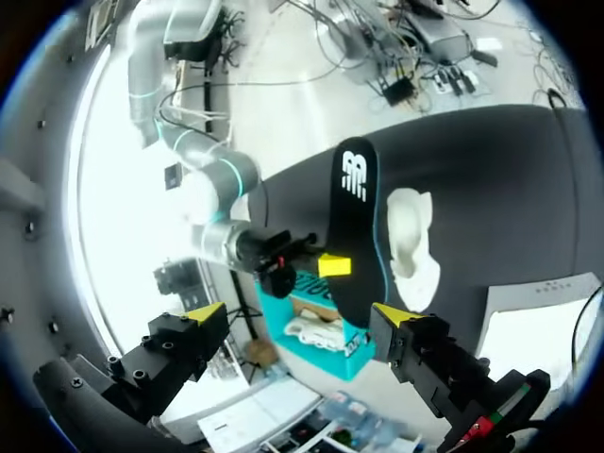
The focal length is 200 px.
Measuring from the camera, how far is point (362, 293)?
24.3cm

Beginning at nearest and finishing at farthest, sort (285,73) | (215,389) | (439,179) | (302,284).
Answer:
1. (439,179)
2. (302,284)
3. (285,73)
4. (215,389)

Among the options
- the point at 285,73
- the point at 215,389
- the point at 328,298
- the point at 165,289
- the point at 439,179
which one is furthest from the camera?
the point at 215,389

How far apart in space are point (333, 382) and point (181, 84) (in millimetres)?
4840

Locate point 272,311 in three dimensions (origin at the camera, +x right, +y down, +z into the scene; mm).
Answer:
(-118, 328, 760)

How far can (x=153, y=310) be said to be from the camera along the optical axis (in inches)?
83.41

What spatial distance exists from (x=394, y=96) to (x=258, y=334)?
384.9 cm

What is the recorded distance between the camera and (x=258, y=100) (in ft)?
6.309

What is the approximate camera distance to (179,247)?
251.4cm

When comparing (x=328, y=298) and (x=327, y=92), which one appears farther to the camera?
(x=327, y=92)

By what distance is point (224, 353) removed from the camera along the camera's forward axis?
254.3 centimetres

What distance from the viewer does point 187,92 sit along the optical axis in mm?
2579

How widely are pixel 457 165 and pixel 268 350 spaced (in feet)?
11.285

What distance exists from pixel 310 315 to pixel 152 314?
8.950ft

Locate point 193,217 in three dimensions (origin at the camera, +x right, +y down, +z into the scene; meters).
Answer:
(-0.215, -0.028, 0.358)

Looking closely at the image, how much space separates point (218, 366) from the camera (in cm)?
254.4

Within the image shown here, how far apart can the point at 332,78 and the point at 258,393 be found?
4133 millimetres

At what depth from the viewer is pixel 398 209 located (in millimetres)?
364

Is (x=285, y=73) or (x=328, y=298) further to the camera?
(x=285, y=73)

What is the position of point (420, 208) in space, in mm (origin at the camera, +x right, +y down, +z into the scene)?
(232, -45, 338)

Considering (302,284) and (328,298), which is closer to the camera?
(328,298)

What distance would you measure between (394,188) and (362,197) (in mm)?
272

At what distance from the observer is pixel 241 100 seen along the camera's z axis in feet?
7.137
